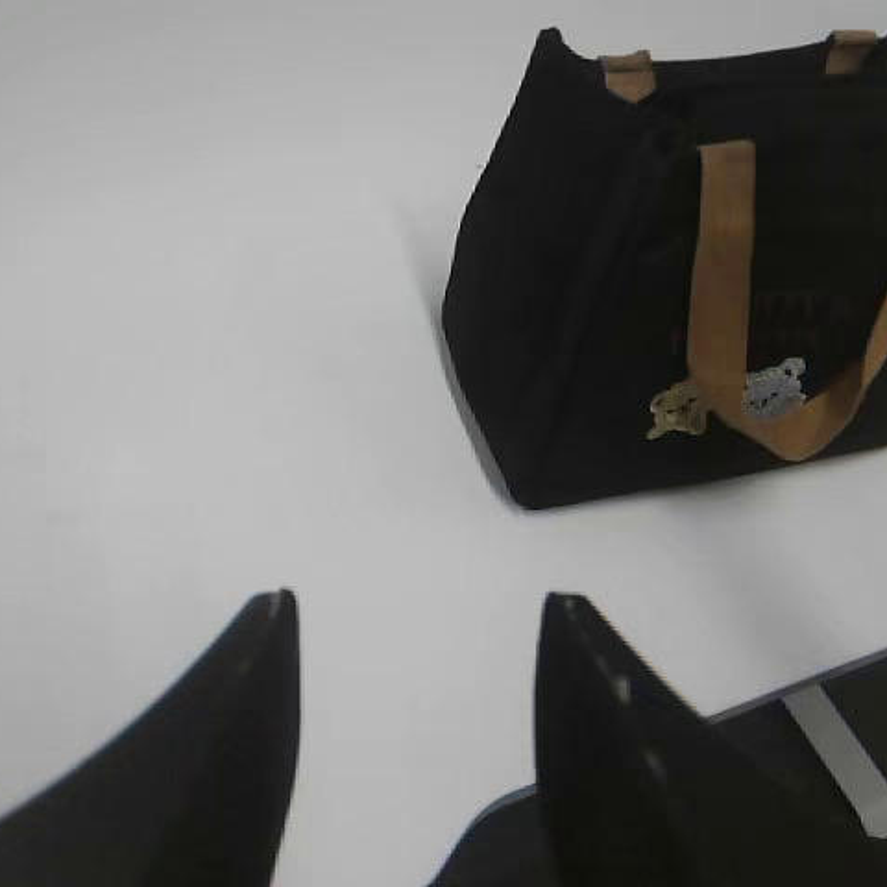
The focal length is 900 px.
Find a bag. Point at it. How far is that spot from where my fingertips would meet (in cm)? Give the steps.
Where the fingertips would meet: pixel (422, 662), depth ≈ 12.0 cm
Bag: pixel (723, 268), depth ≈ 28.8 cm
Ahead = object depth - fingertip depth = 28.8 - 12.0 = 16.8 cm
Right of the fingertips ≈ 9.8 cm
Down from the fingertips ≈ -7.9 cm
Distance = √(ahead² + right² + down²) = √(16.8² + 9.8² + (-7.9)²) = 21.0 cm
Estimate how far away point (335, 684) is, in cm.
29.7
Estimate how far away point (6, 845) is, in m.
0.064
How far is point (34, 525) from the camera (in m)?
0.329
